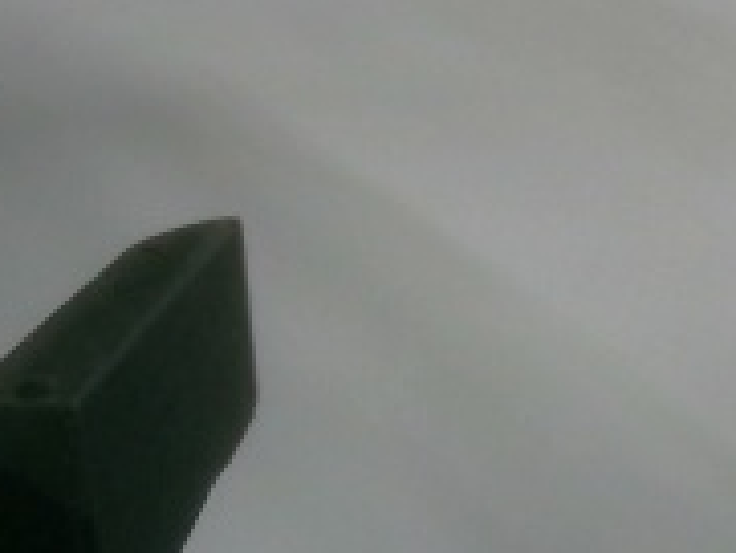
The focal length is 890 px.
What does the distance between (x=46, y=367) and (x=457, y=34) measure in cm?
32.2

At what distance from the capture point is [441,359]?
0.793ft

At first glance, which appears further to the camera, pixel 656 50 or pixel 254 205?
pixel 656 50

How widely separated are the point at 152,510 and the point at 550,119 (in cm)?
26.3

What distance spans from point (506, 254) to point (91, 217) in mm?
135

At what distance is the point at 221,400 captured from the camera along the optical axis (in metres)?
0.094

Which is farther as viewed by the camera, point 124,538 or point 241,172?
point 241,172

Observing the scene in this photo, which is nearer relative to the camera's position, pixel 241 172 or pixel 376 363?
pixel 376 363

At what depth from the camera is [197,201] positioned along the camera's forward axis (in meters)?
0.303

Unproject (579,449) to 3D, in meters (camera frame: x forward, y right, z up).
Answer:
(0.216, 0.052, -0.042)

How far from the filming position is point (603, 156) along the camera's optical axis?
298 mm

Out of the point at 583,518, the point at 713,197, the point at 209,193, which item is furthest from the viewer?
the point at 209,193

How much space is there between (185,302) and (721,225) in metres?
0.223

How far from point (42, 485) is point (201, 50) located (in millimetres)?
327

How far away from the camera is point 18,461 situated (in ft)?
0.231

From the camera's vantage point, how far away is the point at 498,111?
1.066ft

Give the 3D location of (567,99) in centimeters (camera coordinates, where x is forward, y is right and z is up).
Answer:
(32.7, 7.6, 6.7)

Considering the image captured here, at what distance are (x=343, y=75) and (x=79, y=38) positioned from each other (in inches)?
4.73

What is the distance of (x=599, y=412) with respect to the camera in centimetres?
22.3

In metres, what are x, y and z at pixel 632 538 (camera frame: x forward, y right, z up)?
(0.197, 0.060, -0.059)

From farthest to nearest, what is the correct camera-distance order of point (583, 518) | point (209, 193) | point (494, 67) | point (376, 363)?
point (494, 67) > point (209, 193) > point (376, 363) > point (583, 518)

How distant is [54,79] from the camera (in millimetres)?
368

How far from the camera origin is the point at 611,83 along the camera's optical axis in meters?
0.332
